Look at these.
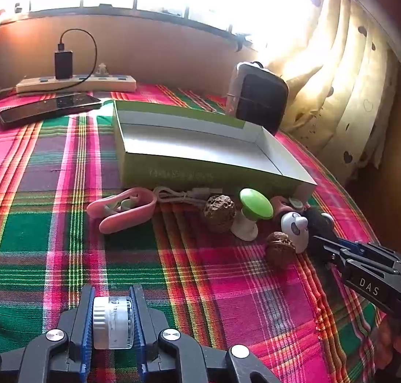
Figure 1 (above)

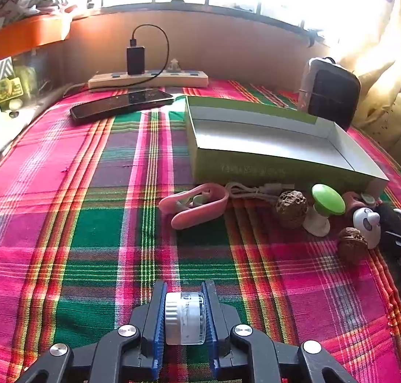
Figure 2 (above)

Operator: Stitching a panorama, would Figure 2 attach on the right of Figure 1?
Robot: no
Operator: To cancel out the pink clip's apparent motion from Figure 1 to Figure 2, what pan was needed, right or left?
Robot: right
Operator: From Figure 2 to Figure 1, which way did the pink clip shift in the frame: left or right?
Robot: left
